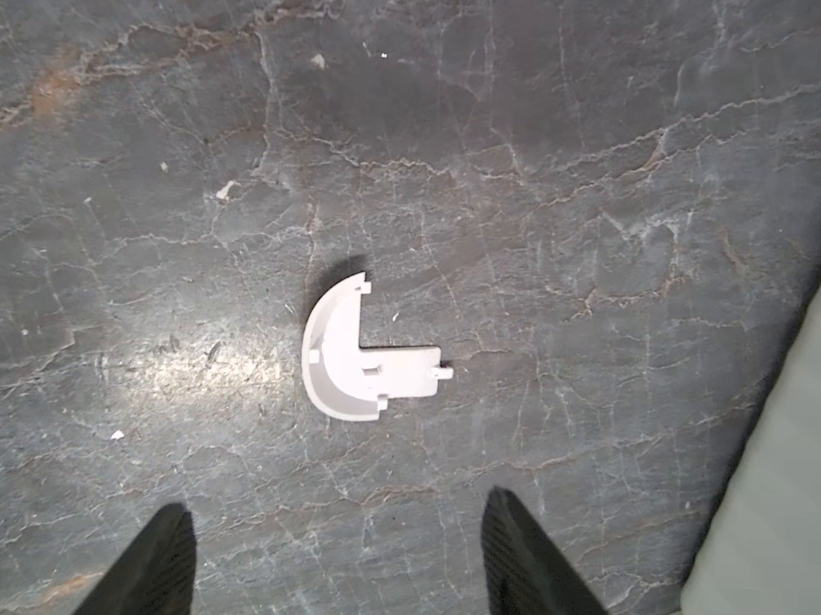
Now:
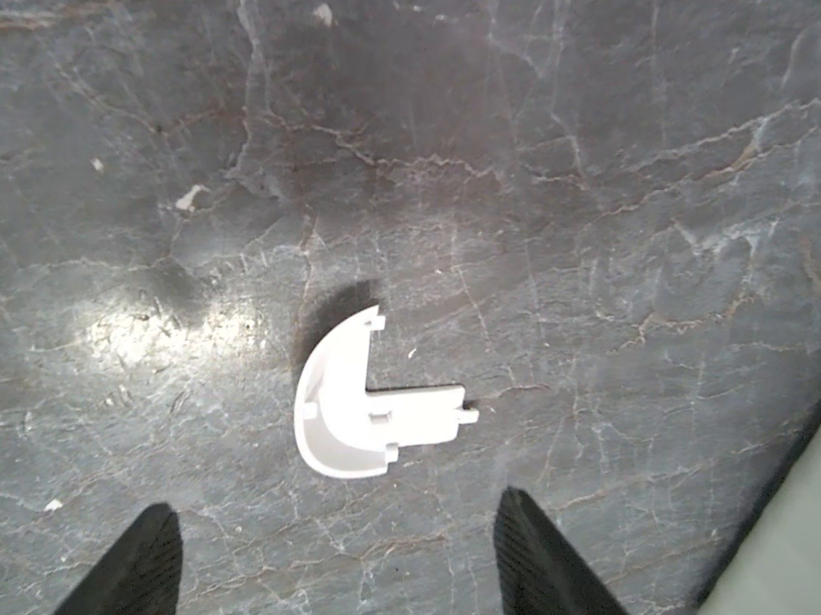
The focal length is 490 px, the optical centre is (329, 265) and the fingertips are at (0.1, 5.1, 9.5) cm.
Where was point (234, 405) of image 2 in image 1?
[256, 354]
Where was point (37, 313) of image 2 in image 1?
[116, 275]
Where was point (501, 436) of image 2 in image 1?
[475, 395]
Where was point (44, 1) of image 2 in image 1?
[135, 58]
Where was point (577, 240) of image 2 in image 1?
[522, 225]
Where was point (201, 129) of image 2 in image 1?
[235, 141]
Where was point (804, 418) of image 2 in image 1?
[754, 393]
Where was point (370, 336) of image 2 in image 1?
[360, 300]
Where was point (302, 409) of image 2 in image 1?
[308, 356]
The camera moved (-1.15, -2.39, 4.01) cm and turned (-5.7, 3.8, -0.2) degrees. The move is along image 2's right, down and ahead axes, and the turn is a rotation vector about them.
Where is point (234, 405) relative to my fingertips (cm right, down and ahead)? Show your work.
Same point in image 1: (256, 354)
Lens distortion: small
Without the rotation = (256, 354) rotated by (5.7, -3.8, 0.2) degrees = (223, 305)
Disparity in y = 305 - 405 = -100 px
Pixels from centre = 305 - 265 = 40 px
Depth = (focal length * move down - pixels from centre * move ahead) / disparity = (490 * (-2.39) - 40 * 4.01) / (-100) = (-1171.1 - 160.4) / (-100) = -1331.5 / (-100) = 13.3 cm
Right of the camera ~ -2.6 cm
Down from the camera ~ 3.6 cm
From the fingertips = (right, down, depth) - fingertips = (-2.6, 3.6, 13.3) - (0.1, 5.1, 9.5) = (-2.7, -1.5, 3.8) cm
Between the fingers? no
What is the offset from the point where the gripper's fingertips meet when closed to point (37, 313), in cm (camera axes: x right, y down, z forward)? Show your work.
Same point in image 1: (116, 275)
Lens distortion: small
Without the rotation = (116, 275) rotated by (5.7, -3.8, 0.2) degrees = (75, 225)
Disparity in y = 225 - 313 = -88 px
Pixels from centre = 225 - 265 = -40 px
Depth = (focal length * move down - pixels from centre * move ahead) / disparity = (490 * (-2.39) - (-40) * 4.01) / (-88) = (-1171.1 - (-160.4)) / (-88) = -1010.7 / (-88) = 11.5 cm
Right of the camera = (x - centre x) * depth / focal length = (37 - 329) * 11.5 / 490 = -6.9 cm
Down from the camera = (y - centre y) * depth / focal length = (313 - 265) * 11.5 / 490 = 1.1 cm
From the fingertips = (right, down, depth) - fingertips = (-6.9, 1.1, 11.5) - (0.1, 5.1, 9.5) = (-7.0, -4.0, 2.0) cm
Between the fingers? no
